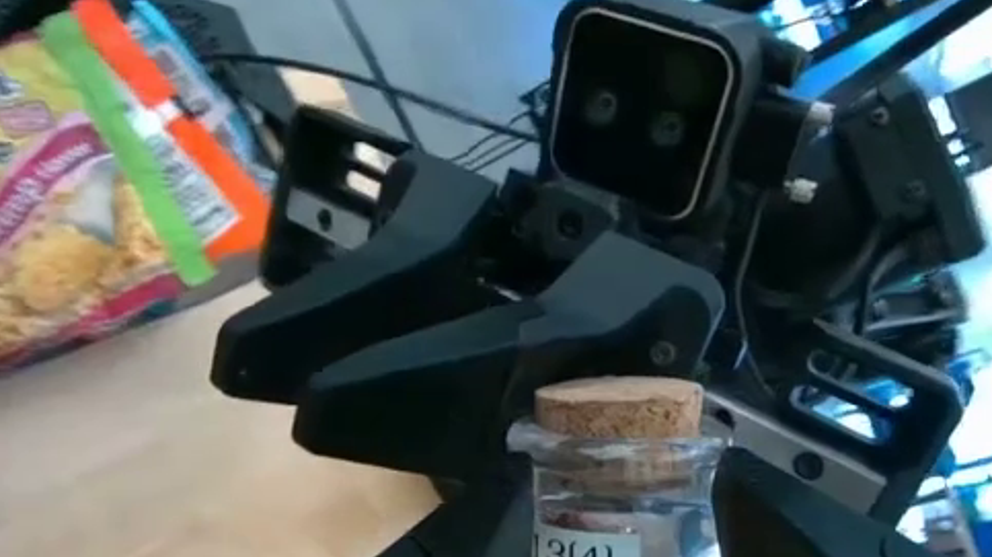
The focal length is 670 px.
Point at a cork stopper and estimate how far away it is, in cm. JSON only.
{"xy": [621, 407], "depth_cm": 9.7}
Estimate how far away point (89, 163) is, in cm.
26.4
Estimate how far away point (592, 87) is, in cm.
15.2
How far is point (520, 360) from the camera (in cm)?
11.6
